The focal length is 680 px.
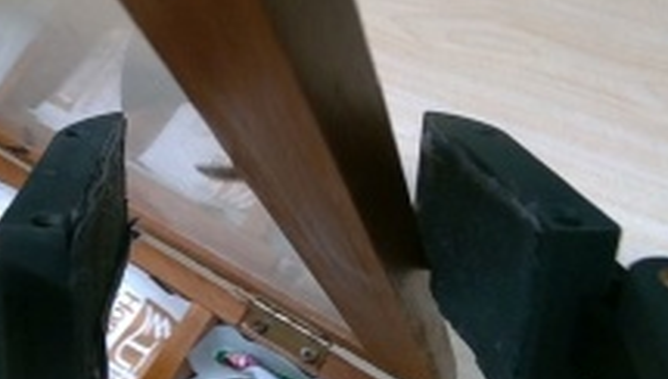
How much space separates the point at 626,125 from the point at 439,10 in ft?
0.292

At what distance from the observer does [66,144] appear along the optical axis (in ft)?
0.286

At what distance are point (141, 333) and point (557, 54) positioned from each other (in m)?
0.191

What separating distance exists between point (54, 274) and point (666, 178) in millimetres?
228

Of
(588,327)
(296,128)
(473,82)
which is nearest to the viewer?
(296,128)

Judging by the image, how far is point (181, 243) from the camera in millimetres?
200

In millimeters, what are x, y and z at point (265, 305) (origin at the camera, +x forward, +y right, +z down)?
(191, -20, 32)

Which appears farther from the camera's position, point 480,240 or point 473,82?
point 473,82

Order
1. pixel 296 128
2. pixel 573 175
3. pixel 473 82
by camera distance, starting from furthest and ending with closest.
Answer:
pixel 473 82 → pixel 573 175 → pixel 296 128

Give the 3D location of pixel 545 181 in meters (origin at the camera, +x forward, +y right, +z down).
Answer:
(0.084, 0.024, -0.001)

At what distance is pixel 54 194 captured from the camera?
0.074m

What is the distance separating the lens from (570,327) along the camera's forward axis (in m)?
0.080

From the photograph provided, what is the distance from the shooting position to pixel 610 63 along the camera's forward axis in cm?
27.5

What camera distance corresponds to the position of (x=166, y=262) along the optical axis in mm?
200

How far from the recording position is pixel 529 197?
0.262 ft

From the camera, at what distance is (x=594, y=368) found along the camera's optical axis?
8.0 centimetres

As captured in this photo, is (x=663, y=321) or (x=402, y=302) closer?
(x=663, y=321)

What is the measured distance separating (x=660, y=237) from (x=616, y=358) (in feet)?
0.587

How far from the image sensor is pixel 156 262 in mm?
201

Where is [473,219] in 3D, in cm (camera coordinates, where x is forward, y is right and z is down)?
(8.8, 1.7, 0.3)

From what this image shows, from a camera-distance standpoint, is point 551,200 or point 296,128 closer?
point 296,128

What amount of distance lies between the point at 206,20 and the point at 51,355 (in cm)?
4.3

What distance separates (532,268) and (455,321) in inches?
0.83
